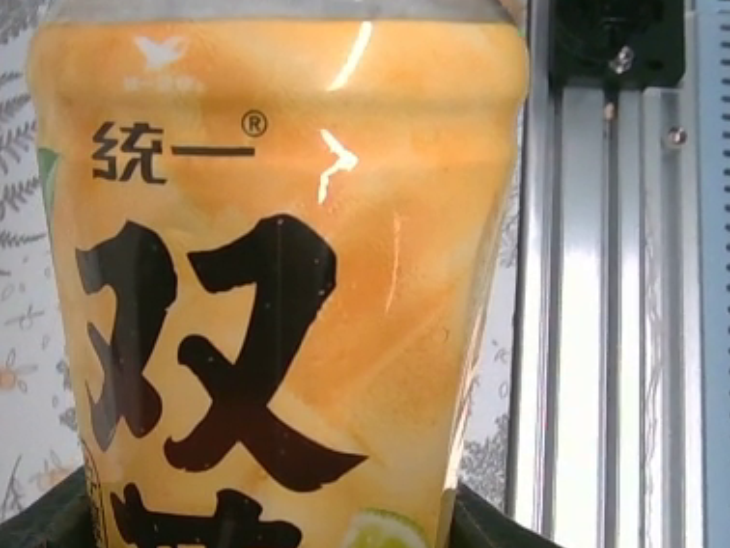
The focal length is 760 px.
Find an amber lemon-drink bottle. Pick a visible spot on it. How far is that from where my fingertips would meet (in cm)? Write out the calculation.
Where the fingertips would meet: pixel (269, 473), depth ~ 14.9 cm
Amber lemon-drink bottle: pixel (280, 95), depth ~ 6.9 cm
Forward = object depth - fingertip depth = 6.9 - 14.9 = -8.0 cm
Right of the fingertips ~ 0.0 cm
Down from the fingertips ~ -4.5 cm
Distance = sqrt(forward**2 + right**2 + down**2) = sqrt((-8.0)**2 + 0.0**2 + (-4.5)**2) = 9.2 cm
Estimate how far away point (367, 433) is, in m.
0.083
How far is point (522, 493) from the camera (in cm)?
36.3
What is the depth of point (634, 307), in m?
0.382
